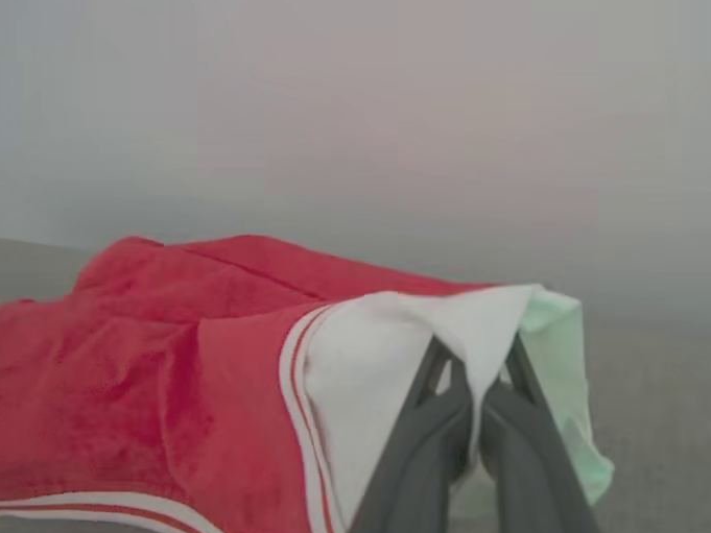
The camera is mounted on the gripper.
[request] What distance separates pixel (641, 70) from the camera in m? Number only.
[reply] 0.27
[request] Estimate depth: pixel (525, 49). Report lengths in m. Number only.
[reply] 0.29
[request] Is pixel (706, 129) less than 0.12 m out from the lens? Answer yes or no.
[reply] No.
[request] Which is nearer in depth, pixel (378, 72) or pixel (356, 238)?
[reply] pixel (378, 72)
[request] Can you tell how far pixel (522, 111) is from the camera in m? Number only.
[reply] 0.32
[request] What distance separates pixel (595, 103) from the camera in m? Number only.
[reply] 0.30
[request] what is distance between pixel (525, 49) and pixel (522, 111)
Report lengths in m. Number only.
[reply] 0.04
